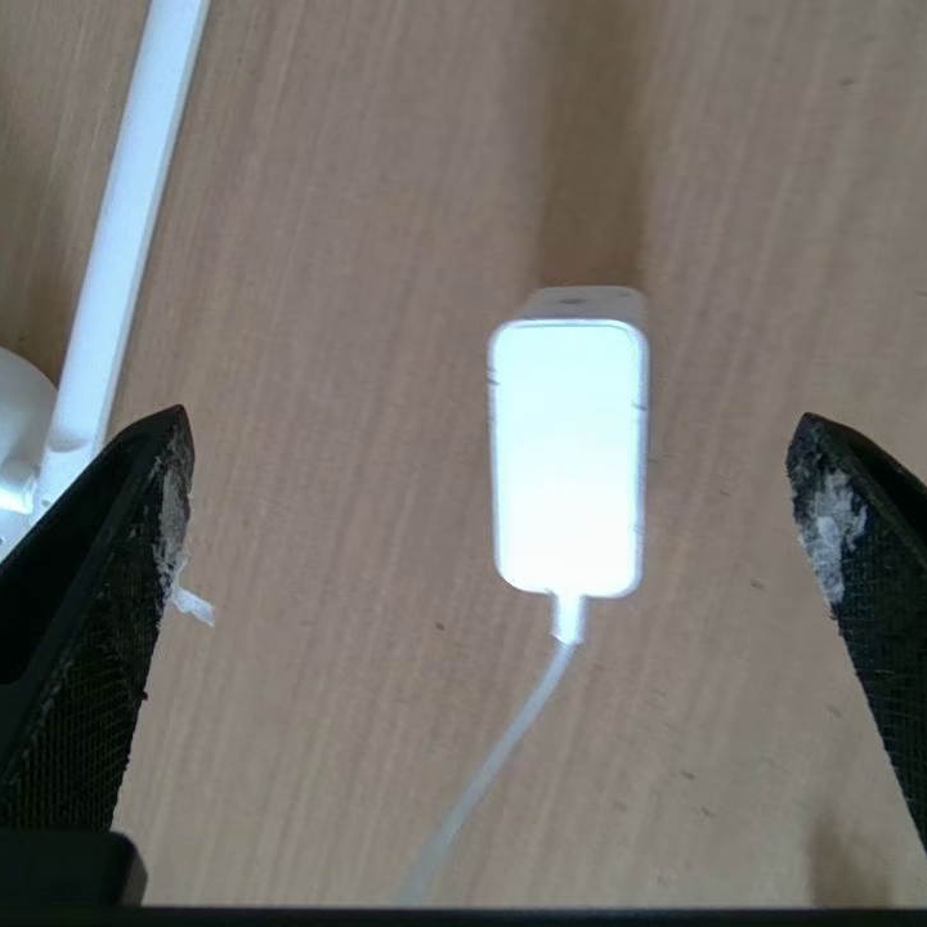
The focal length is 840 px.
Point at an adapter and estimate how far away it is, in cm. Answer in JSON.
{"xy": [571, 452], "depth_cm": 17.4}
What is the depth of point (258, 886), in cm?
27.0
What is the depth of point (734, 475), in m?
0.23
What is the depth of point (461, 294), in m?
0.26
